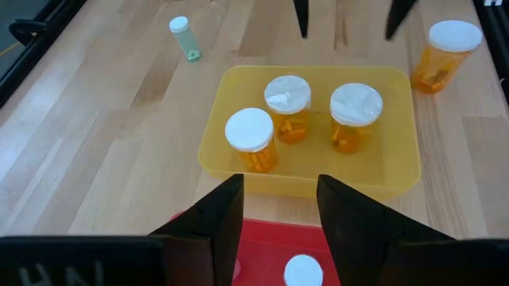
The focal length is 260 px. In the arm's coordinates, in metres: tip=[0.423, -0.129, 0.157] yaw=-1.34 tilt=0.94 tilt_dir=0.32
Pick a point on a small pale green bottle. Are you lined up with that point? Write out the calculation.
Small pale green bottle: at (184, 38)
Where the gripper would land if lowered vertically: (289, 259)
Offset right in the image ~ -0.127 m
Offset up in the image ~ 0.286 m
Image right, in the arm's axes = (cos(yaw), sin(yaw)) = (cos(-1.34), sin(-1.34)) = (0.229, -0.973)
Image up, in the arm's axes = (-sin(yaw), cos(yaw)) = (0.973, 0.229)
Move = offset right * image right + offset up * image up = -0.127 * (0.229, -0.973) + 0.286 * (0.973, 0.229) = (0.249, 0.189) m
New position = tip + move = (0.423, -0.129) + (0.249, 0.189) = (0.672, 0.060) m
Length of the move = sqrt(0.249**2 + 0.189**2) = 0.313 m
Lined up (within 0.02 m)? 0.313 >= 0.02, so no
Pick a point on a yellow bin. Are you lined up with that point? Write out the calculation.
Yellow bin: at (398, 171)
Where the gripper would land if lowered vertically: (289, 259)
Offset right in the image ~ 0.109 m
Offset up in the image ~ 0.071 m
Image right, in the arm's axes = (cos(yaw), sin(yaw)) = (cos(-1.34), sin(-1.34)) = (0.229, -0.973)
Image up, in the arm's axes = (-sin(yaw), cos(yaw)) = (0.973, 0.229)
Move = offset right * image right + offset up * image up = 0.109 * (0.229, -0.973) + 0.071 * (0.973, 0.229) = (0.094, -0.090) m
New position = tip + move = (0.423, -0.129) + (0.094, -0.090) = (0.517, -0.219) m
Length of the move = sqrt(0.094**2 + (-0.090)**2) = 0.130 m
Lined up (within 0.02 m)? 0.130 >= 0.02, so no
